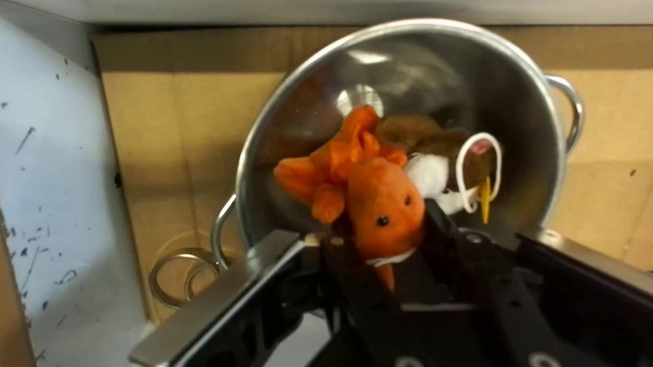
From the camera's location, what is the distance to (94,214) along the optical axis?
152mm

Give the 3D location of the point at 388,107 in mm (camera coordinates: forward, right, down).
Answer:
(176, 30, -36)

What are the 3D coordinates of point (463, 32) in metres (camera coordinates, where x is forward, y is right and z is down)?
(0.133, 0.049, -0.054)

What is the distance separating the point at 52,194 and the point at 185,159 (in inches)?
2.30

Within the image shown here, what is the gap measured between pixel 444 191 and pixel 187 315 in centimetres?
11.5

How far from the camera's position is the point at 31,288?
11.2cm

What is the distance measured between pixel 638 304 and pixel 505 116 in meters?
0.095

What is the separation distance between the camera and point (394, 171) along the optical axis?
0.466ft

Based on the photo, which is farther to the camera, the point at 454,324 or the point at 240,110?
the point at 240,110

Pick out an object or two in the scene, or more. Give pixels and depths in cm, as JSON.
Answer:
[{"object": "silver pot", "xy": [554, 132], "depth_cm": 15.6}, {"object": "orange plush toy", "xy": [385, 193], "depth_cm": 13.7}, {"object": "cardboard floor", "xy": [153, 152], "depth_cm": 17.2}]

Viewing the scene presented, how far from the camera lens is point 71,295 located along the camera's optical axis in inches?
5.25

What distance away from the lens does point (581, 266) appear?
0.107 meters

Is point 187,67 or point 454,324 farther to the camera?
point 187,67

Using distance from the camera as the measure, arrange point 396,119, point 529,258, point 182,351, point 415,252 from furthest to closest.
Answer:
point 396,119 > point 415,252 > point 529,258 > point 182,351

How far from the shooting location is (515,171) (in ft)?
0.579

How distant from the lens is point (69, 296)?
13.2cm

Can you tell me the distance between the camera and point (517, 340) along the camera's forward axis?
7.4cm

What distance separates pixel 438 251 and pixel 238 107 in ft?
0.349
